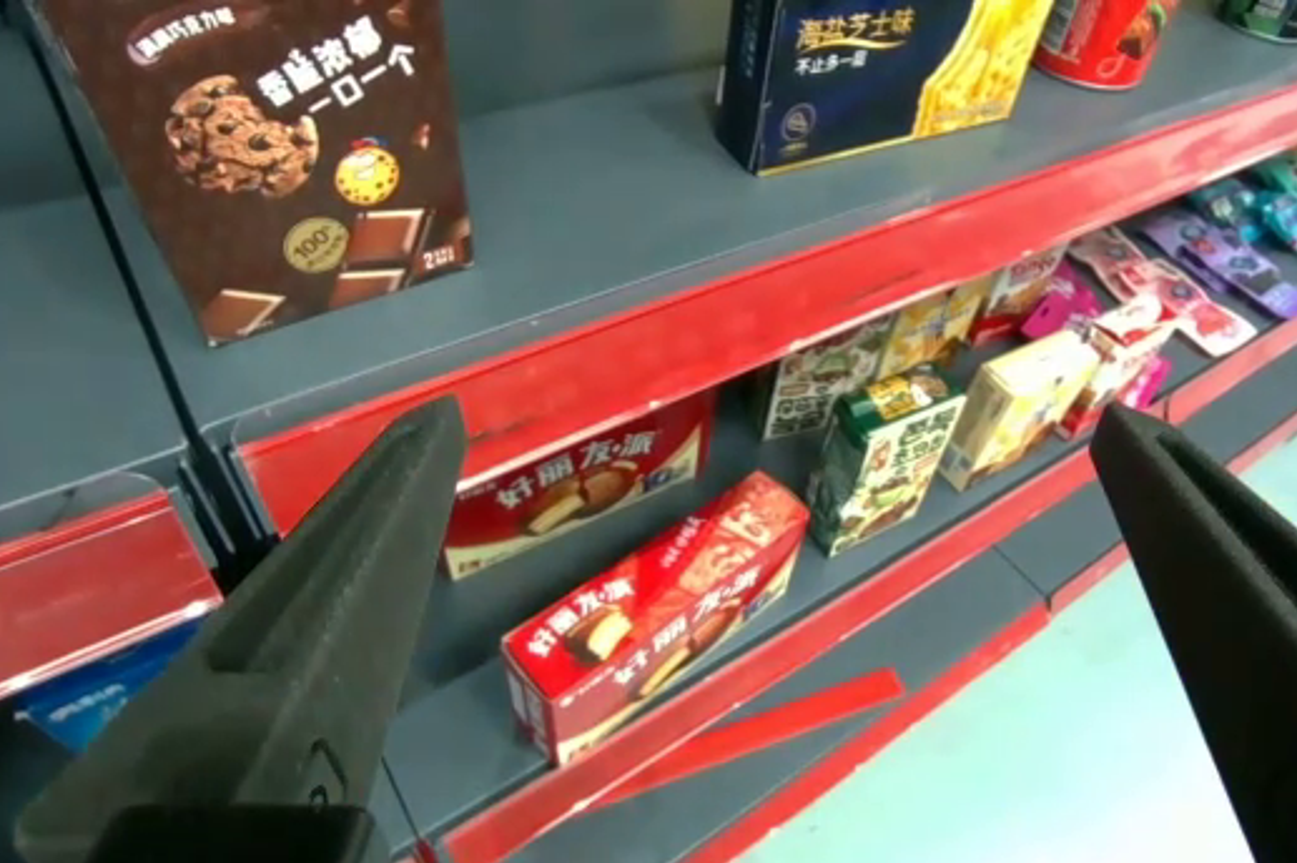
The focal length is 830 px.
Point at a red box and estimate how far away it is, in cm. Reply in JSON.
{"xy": [615, 640], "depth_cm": 49.3}
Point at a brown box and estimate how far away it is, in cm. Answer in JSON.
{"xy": [269, 101], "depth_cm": 20.6}
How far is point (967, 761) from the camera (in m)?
1.176
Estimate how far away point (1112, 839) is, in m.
1.141
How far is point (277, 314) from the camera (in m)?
0.245
